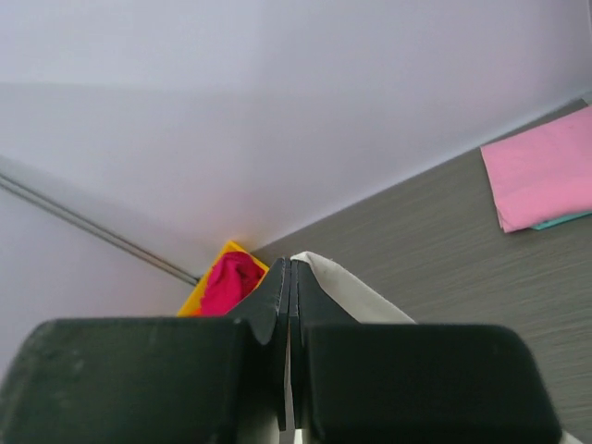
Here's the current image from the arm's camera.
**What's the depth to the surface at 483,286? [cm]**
63.4 centimeters

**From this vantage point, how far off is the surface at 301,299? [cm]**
9.6 centimeters

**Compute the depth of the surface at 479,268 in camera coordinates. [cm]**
65.5 centimeters

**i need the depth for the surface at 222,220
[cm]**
101.1 centimeters

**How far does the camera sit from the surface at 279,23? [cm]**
61.4 centimeters

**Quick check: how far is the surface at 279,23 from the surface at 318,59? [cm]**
9.3 centimeters

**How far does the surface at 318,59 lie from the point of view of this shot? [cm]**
66.1 centimeters

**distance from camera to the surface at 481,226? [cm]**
69.4 centimeters

